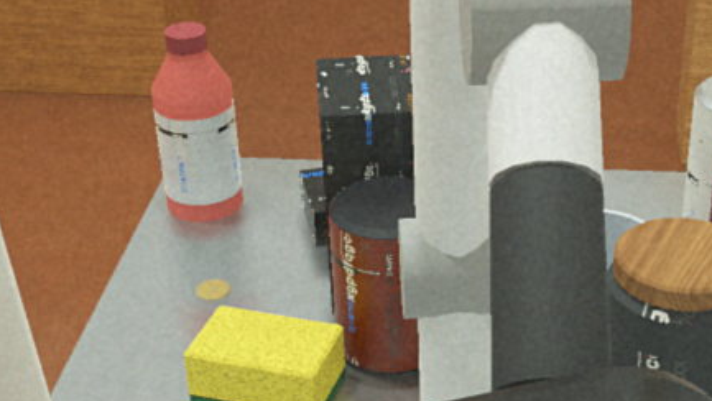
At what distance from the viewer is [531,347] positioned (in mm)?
430

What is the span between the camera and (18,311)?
399mm

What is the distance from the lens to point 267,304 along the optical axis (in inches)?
37.39

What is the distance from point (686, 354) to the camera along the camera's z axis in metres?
0.723

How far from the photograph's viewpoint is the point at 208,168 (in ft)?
3.373

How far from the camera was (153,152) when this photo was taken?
2.720m
